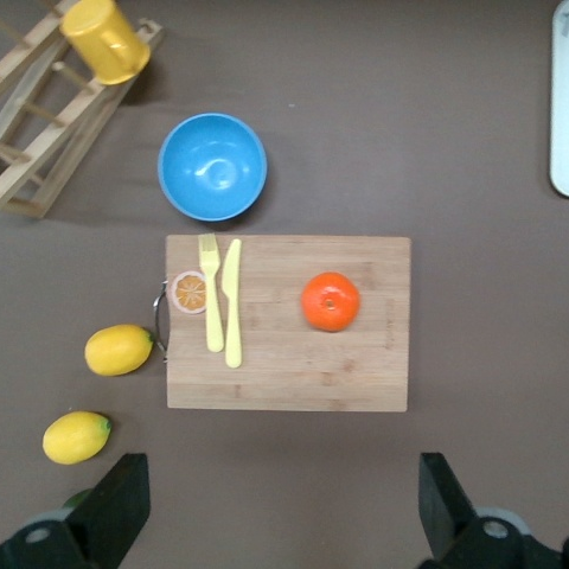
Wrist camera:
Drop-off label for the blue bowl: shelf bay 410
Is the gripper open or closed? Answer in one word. Open
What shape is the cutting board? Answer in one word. Rectangular
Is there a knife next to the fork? Yes, there is.
Along the approach vector, what's the offset from the TCP to the orange at column 331, row 301? 40.4 centimetres
Does the robot need to move its hand up or down, as its camera sees things, to point at the orange at column 331, row 301? up
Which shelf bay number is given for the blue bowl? Bay 410
